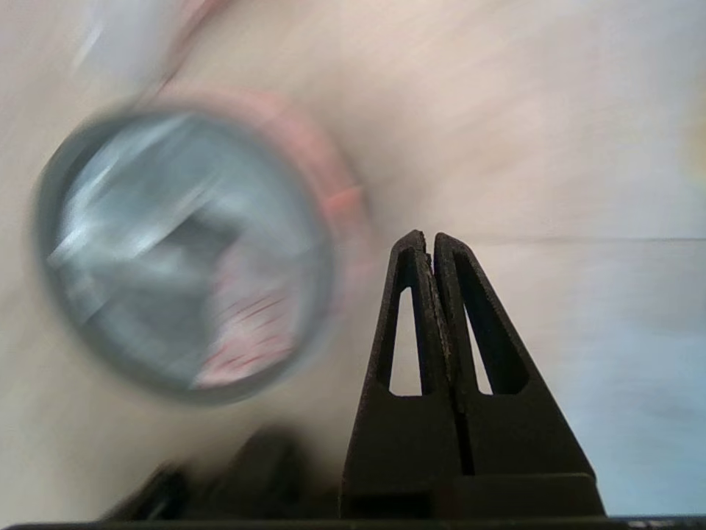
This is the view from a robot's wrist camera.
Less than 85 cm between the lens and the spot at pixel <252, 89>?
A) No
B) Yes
B)
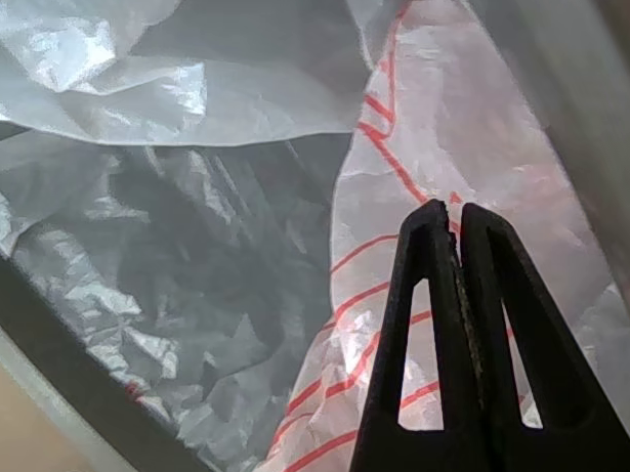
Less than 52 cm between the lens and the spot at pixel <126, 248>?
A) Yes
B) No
A)
